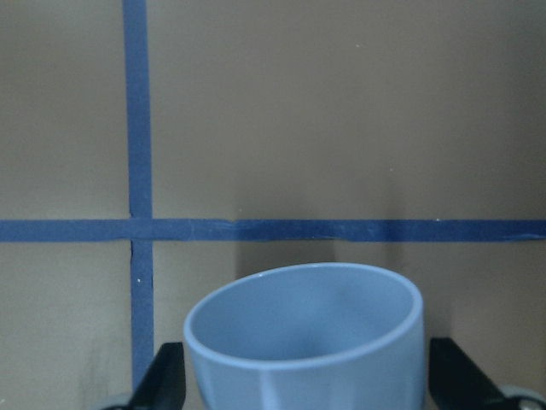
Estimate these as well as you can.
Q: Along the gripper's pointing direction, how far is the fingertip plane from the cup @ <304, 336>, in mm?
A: 6 millimeters
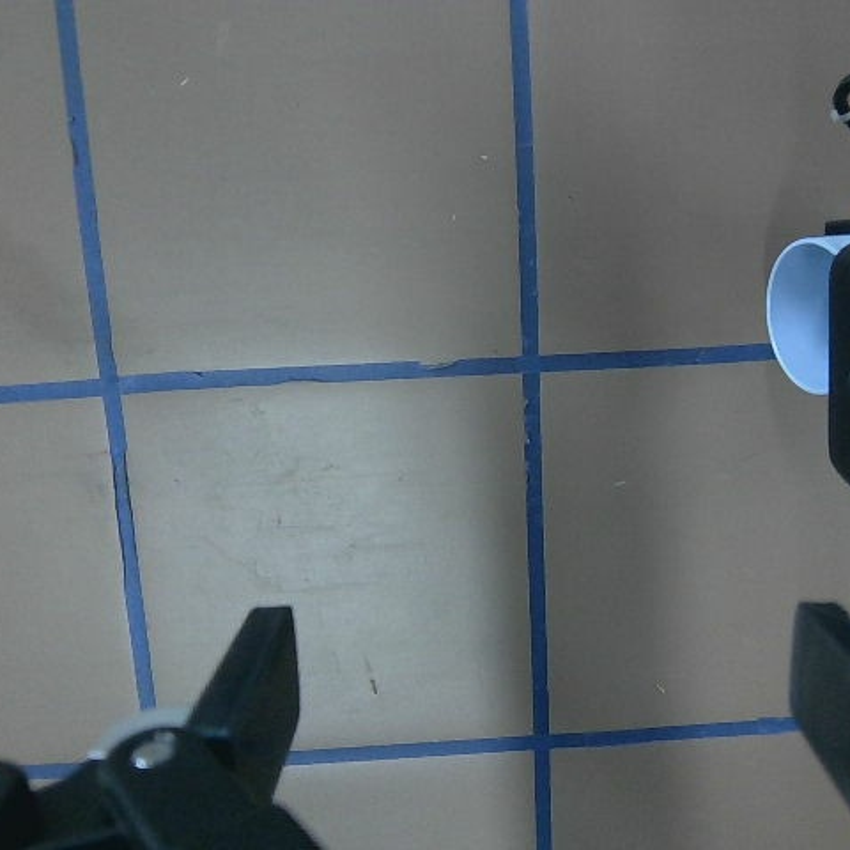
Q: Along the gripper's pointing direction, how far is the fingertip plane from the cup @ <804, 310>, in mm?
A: 308 millimeters
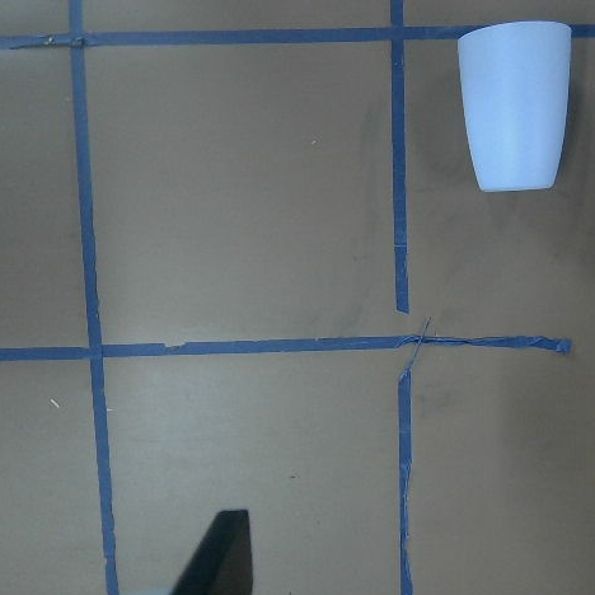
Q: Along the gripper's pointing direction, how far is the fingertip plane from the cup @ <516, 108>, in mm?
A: 258 millimeters
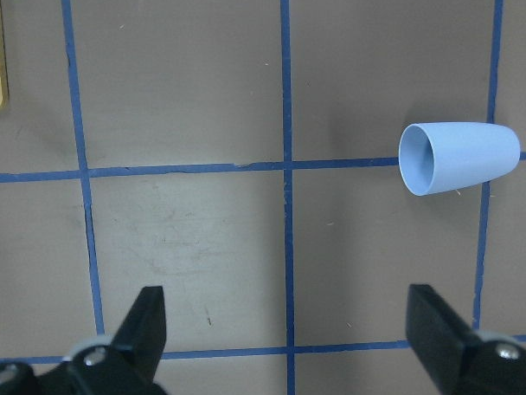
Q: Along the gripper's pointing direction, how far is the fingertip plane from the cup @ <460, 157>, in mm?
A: 264 millimeters
